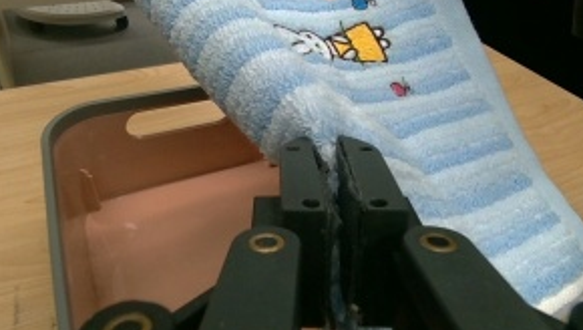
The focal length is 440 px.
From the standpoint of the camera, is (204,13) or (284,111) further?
(204,13)

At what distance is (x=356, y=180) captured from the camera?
0.088m

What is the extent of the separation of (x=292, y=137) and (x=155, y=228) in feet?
0.806

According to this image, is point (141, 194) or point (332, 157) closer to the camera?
point (332, 157)

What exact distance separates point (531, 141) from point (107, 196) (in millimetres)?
437

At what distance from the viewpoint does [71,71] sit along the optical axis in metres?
1.530

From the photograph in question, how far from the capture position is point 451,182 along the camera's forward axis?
0.164m

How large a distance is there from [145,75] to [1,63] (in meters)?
1.033

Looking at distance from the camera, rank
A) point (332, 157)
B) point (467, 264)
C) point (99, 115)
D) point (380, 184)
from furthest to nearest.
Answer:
point (99, 115), point (332, 157), point (380, 184), point (467, 264)

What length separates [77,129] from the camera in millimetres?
302

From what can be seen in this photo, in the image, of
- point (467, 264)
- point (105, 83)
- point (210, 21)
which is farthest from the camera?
point (105, 83)

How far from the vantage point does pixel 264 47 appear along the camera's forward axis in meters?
0.130

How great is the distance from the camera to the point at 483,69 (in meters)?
0.185

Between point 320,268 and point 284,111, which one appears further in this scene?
point 284,111

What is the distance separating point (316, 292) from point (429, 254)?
0.023 m

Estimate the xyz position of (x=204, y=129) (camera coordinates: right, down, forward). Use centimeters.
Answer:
(-7.2, -2.9, 35.7)

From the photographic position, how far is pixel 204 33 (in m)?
0.139

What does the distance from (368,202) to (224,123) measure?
0.963ft

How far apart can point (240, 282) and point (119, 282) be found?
0.267 m

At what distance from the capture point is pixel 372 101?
0.170 metres

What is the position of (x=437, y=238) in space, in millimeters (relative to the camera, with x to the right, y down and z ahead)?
(24, 12, 73)

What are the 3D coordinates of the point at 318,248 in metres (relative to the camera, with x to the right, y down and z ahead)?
(0.005, 0.015, 0.079)

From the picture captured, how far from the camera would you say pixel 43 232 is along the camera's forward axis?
323 millimetres
